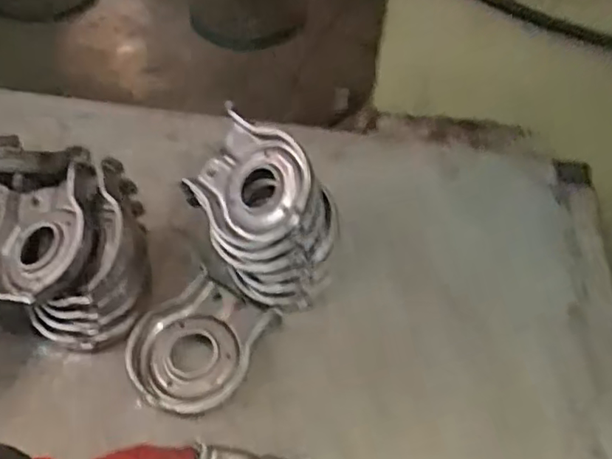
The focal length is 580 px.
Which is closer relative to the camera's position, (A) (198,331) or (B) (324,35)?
(A) (198,331)

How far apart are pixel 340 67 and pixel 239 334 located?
4.707ft

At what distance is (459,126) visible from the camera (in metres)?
0.751

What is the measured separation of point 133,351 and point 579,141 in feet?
2.015

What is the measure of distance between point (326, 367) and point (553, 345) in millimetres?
208

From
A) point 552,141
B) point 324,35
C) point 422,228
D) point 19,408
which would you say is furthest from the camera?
point 324,35

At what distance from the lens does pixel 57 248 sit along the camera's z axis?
0.496 meters

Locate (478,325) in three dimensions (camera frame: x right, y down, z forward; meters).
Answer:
(0.164, 0.091, 0.553)

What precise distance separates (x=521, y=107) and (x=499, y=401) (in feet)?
1.368

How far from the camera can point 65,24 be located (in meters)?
2.426

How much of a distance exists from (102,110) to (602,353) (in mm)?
630

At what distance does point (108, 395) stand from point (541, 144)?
0.629 m

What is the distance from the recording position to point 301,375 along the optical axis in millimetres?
528

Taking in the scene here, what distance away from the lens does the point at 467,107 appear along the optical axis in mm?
789

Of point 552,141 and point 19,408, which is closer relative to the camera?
point 19,408

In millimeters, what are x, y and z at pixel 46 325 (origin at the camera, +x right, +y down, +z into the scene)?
(-219, 81, 494)

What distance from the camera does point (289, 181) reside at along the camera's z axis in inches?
20.11

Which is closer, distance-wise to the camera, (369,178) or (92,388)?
(92,388)

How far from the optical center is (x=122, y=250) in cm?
47.0

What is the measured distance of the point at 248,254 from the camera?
19.81 inches

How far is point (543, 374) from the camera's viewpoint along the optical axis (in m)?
0.522

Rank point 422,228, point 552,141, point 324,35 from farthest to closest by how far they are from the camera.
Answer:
point 324,35, point 552,141, point 422,228

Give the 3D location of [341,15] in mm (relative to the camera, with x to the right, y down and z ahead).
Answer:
(90, -545, 1484)
